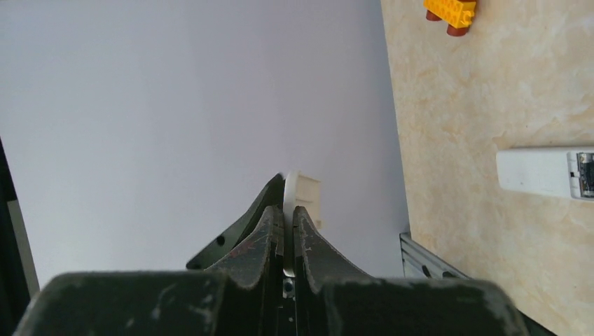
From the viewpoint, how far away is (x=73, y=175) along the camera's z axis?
2.344 ft

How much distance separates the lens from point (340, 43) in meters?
0.75

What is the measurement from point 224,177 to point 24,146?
466 millimetres

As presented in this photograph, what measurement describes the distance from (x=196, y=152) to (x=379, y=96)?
48.0 centimetres

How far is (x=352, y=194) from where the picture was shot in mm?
791

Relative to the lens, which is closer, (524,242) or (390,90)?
(524,242)

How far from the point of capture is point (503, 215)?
42.9cm

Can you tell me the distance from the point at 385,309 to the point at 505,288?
0.54 m

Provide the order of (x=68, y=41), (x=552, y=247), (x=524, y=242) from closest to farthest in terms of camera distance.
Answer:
(x=552, y=247) < (x=524, y=242) < (x=68, y=41)

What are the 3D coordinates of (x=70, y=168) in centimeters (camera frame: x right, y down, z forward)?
(-53.9, -0.4, 71.2)

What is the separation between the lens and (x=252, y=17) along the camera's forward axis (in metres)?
0.72

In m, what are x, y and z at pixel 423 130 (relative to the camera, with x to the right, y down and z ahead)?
(0.255, -0.080, 0.610)

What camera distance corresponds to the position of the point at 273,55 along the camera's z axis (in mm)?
739

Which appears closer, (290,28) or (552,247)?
(552,247)

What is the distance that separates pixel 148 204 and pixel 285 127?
388mm

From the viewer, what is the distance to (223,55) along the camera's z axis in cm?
72.6

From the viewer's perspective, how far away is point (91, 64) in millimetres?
696

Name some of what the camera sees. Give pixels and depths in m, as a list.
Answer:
- remote (543, 171): 0.333 m
